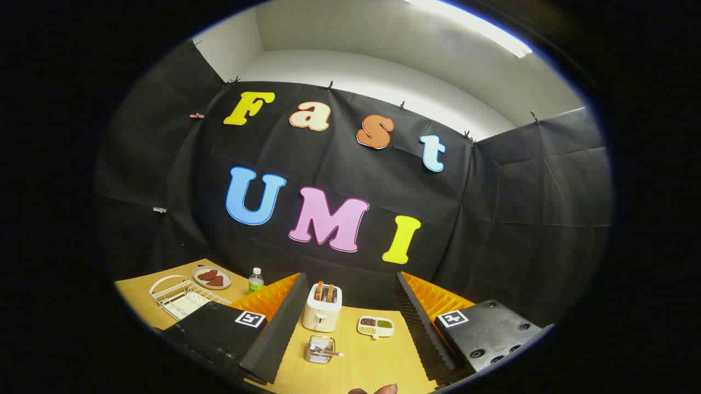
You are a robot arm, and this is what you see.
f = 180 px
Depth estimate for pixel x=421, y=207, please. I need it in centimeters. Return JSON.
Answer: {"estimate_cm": 94.3}
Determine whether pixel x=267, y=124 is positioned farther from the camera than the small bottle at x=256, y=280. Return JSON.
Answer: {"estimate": true}
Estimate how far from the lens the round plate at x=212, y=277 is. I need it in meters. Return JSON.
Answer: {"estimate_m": 0.541}
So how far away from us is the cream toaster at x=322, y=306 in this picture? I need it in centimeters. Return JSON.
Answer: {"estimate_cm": 48.5}
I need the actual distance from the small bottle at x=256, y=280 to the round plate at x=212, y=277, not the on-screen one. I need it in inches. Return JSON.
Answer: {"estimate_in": 11.3}
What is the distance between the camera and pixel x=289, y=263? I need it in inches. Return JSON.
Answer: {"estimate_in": 31.1}
